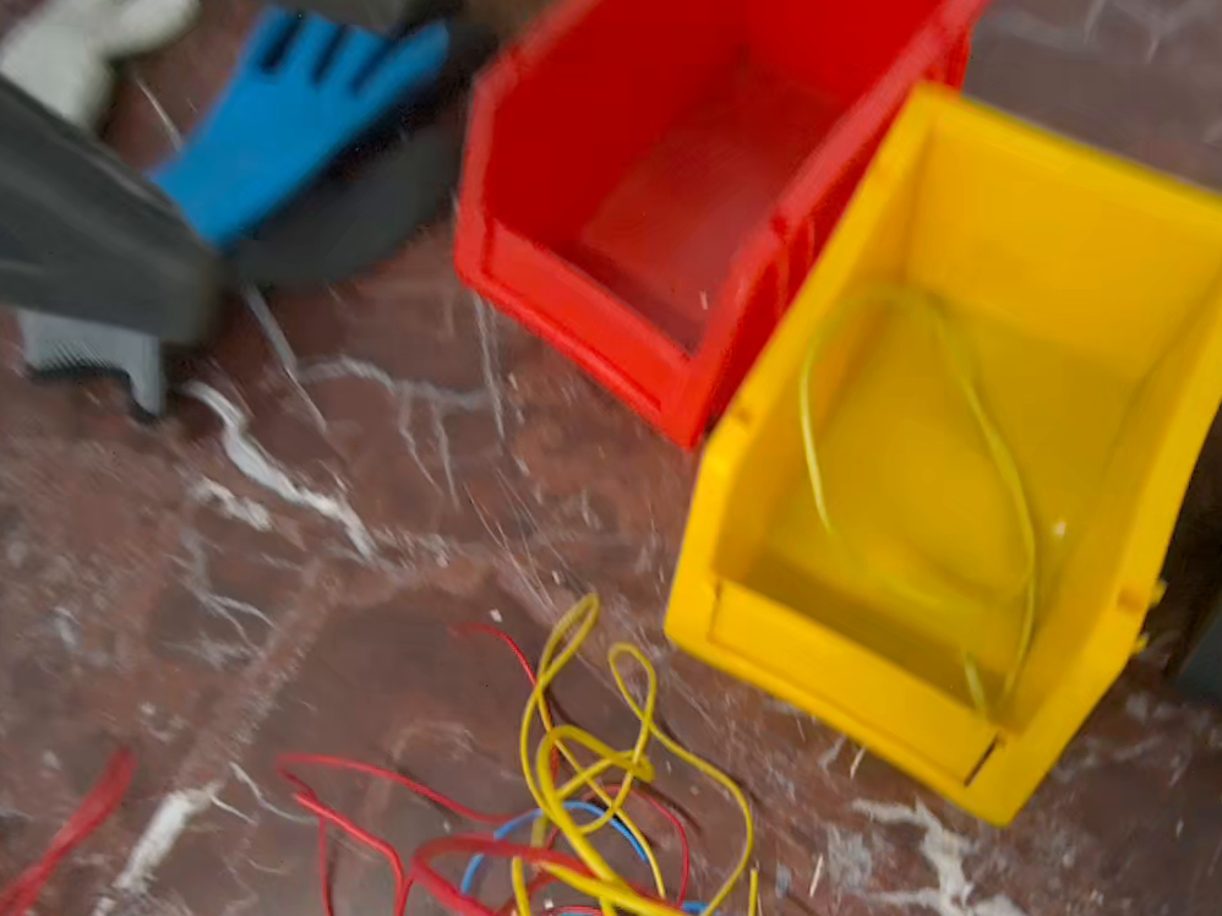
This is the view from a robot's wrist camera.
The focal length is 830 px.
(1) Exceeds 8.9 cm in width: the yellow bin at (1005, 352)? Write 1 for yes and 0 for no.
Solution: 1
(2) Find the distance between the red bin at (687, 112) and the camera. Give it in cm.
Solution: 36.6
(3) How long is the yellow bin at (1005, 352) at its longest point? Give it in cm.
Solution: 18.6
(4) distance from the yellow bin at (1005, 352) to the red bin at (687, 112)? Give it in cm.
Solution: 17.3
